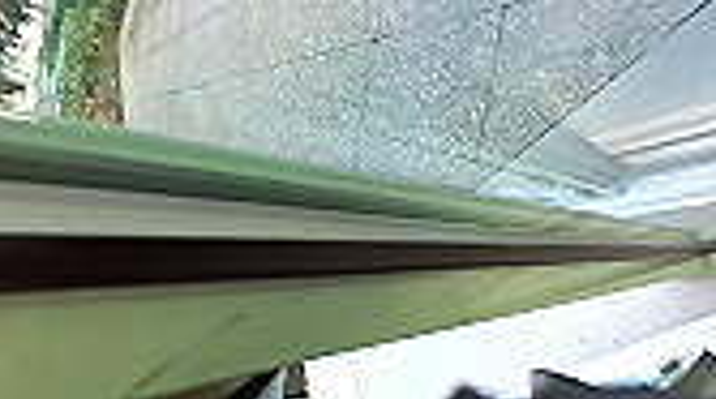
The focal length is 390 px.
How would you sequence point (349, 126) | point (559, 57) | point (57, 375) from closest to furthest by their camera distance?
point (57, 375)
point (559, 57)
point (349, 126)

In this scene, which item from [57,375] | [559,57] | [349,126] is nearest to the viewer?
[57,375]

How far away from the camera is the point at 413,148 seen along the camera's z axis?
1223mm

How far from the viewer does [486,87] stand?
103.7 cm

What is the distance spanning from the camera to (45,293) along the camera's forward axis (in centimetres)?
10.7

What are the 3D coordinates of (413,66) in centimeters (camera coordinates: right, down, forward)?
(16.9, -40.4, 118.0)

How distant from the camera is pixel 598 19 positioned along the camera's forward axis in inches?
35.06

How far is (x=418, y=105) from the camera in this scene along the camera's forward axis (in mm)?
1179

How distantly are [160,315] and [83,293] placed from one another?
0.023m

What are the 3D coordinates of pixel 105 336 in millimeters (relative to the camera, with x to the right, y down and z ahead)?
(-78, 42, 118)

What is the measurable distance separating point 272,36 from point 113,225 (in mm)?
1782

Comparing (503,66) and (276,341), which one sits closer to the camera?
(276,341)

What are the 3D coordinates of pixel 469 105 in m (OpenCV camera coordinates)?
(0.305, -0.259, 1.067)

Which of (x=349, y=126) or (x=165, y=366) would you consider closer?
(x=165, y=366)

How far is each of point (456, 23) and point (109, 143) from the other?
110.5 centimetres

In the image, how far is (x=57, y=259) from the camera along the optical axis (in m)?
0.110

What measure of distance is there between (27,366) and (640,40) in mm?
1104

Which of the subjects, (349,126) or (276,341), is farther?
(349,126)

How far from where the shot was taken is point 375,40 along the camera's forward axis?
4.230ft

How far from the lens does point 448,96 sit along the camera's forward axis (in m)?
1.108

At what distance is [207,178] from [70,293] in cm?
5.8

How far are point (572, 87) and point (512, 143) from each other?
0.184 metres

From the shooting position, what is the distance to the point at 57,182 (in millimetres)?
122
